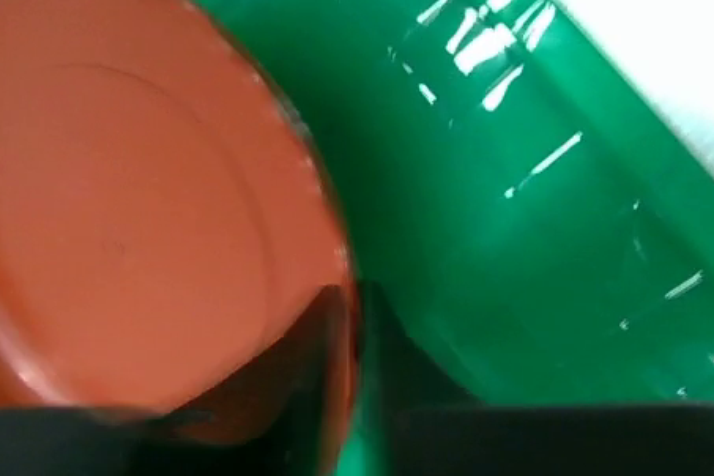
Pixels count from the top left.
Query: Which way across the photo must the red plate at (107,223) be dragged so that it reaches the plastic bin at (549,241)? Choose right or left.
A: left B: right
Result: B
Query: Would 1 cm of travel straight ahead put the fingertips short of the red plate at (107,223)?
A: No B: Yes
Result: B
